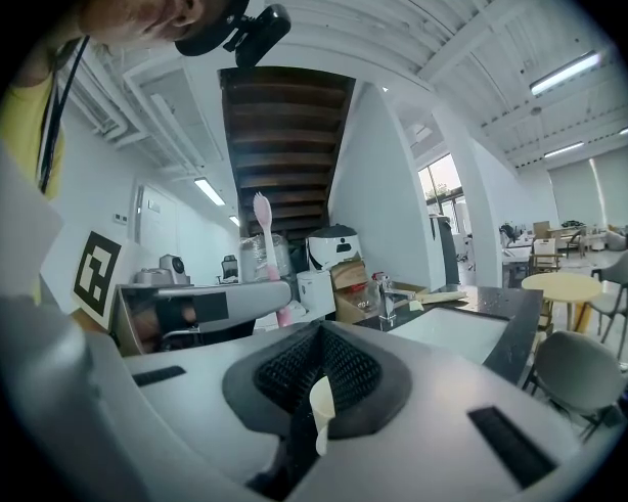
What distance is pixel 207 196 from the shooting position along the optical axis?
3.441 m

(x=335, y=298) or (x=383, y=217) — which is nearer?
(x=335, y=298)

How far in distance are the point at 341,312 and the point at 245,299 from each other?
1.140 meters

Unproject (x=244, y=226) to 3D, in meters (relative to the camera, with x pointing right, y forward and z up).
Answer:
(-1.052, 2.233, 0.371)

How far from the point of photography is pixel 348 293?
1.208 metres

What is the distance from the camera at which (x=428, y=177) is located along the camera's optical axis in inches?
236.59

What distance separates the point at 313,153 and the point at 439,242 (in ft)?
5.848

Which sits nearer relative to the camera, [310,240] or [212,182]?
[310,240]

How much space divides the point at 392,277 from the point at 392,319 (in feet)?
2.975

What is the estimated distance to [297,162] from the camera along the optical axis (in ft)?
5.646

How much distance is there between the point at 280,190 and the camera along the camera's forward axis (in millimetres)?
2143

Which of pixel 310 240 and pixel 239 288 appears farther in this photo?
pixel 310 240

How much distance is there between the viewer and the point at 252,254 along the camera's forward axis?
1.444m

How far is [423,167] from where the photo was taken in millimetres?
6099

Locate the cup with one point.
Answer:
[322,407]

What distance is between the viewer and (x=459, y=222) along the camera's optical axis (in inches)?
182.33

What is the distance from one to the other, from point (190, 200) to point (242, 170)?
6.838ft

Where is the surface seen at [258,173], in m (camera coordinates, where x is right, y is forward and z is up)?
(-0.722, 1.804, 0.995)
